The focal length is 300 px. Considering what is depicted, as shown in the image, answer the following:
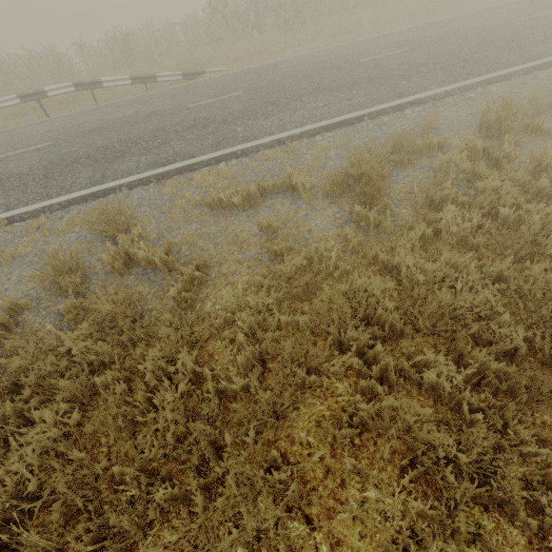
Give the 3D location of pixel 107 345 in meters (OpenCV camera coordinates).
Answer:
(-2.08, 0.84, 3.77)

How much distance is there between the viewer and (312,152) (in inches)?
253

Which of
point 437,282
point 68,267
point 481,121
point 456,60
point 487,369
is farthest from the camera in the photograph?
point 456,60

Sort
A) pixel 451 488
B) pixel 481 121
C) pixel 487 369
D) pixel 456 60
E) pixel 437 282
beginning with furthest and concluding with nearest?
pixel 456 60 → pixel 481 121 → pixel 437 282 → pixel 487 369 → pixel 451 488

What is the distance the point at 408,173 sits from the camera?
5.48 meters

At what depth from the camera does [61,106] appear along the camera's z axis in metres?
12.8

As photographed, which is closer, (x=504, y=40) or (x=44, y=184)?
(x=44, y=184)

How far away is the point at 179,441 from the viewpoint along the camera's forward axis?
10.3 feet

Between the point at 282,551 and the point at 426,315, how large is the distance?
91.1 inches

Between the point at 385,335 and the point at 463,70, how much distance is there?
8.70m

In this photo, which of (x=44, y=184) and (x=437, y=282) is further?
(x=44, y=184)

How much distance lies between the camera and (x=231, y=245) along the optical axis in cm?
484

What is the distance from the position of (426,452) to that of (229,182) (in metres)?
5.40

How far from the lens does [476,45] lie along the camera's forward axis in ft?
30.5

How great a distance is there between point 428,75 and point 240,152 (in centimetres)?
583

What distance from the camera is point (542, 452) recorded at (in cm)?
243

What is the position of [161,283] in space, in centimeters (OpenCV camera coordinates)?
(-170, 10, 451)

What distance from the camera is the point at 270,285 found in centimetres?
425

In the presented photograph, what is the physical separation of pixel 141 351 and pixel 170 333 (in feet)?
1.91

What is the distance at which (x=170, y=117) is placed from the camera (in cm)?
871

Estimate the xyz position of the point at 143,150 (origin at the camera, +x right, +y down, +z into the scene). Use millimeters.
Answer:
(-3299, -3116, 7415)

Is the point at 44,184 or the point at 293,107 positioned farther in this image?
the point at 293,107

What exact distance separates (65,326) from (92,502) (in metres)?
2.31
